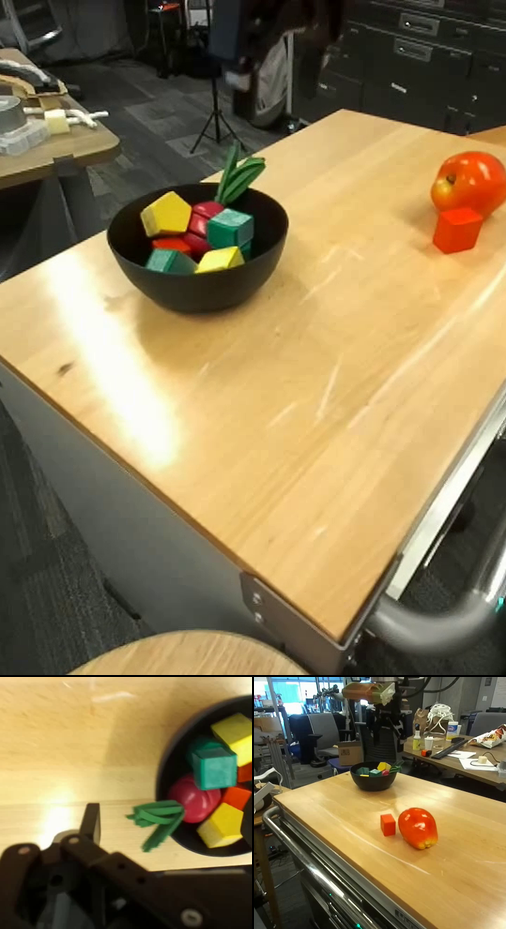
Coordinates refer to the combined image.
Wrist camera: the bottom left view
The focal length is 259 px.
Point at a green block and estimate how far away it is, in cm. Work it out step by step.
Location: (215, 768)
Edge pixels: (193, 770), (236, 765)
Apparent span = √((236 - 193)² + (770 - 765)²) = 43 px
True span ≈ 3.9 cm
Distance from the camera = focal length × true span / apparent span = 259 × 3.9 / 43 = 23.5 cm
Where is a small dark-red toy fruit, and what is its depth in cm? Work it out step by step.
Location: (194, 798)
Edge pixels: (177, 780), (210, 813)
Apparent span = √((210 - 177)² + (813 - 780)²) = 47 px
True span ≈ 5.0 cm
Distance from the camera = focal length × true span / apparent span = 259 × 5.0 / 47 = 27.6 cm
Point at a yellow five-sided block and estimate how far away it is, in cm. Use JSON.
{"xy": [222, 825], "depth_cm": 27.3}
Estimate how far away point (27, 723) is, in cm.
26.3
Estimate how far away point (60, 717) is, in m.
0.264
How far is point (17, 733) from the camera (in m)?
0.267
